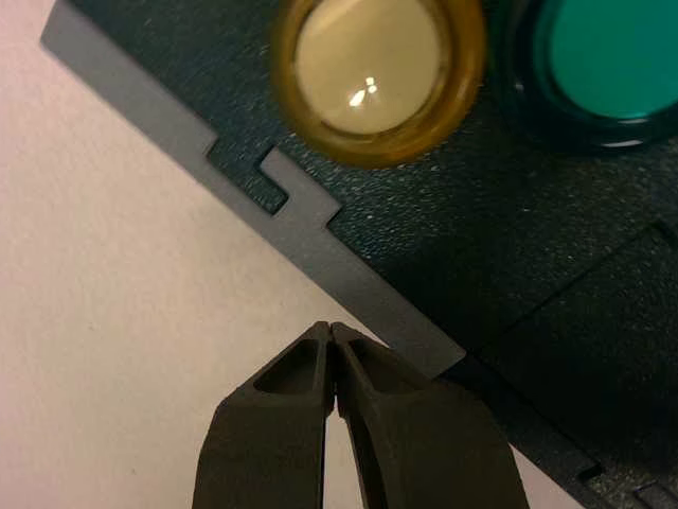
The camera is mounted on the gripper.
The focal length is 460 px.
Input: does the surface at (237, 442) exceed 13 centimetres in distance from the camera
[a] Yes
[b] No
Output: b
Input: Estimate the depth separation of the surface at (291, 361) relative to the surface at (263, 399).
[a] 2.1 centimetres
[b] 0.9 centimetres
Output: a
Input: What's the depth to the surface at (494, 441)?
[a] 5.0 centimetres
[b] 7.4 centimetres
Output: b
Input: What is the distance between the camera and the surface at (296, 418)?
[a] 12.9 centimetres
[b] 7.8 centimetres
Output: b
Input: How far back from the lens is the surface at (242, 402)?
[a] 8.3 centimetres
[b] 14.4 centimetres
Output: a
Input: What's the depth of the surface at (266, 484) in this frame?
[a] 6.8 centimetres
[b] 14.8 centimetres
Output: a
